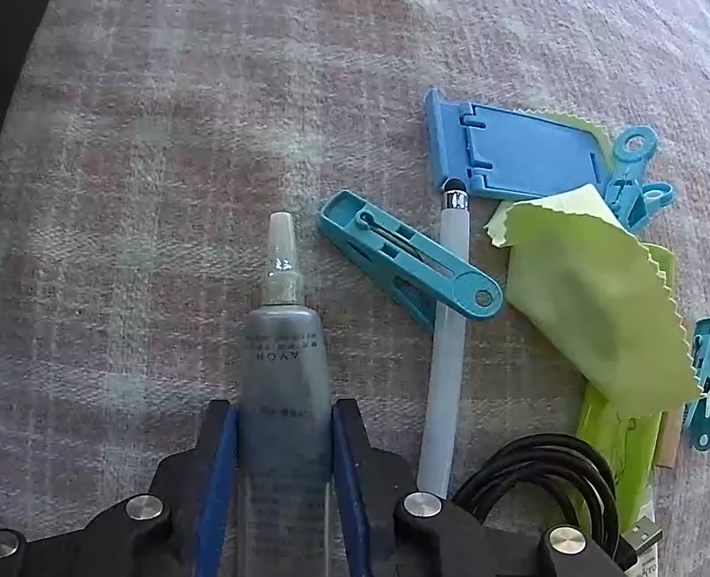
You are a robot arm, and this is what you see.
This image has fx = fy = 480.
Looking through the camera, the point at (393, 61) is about 16.2 cm away.
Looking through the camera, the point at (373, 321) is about 13.9 cm away.
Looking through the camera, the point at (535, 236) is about 13.3 cm away.
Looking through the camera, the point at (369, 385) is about 13.5 cm away.
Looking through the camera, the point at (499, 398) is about 14.5 cm away.
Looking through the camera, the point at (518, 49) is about 18.1 cm away.
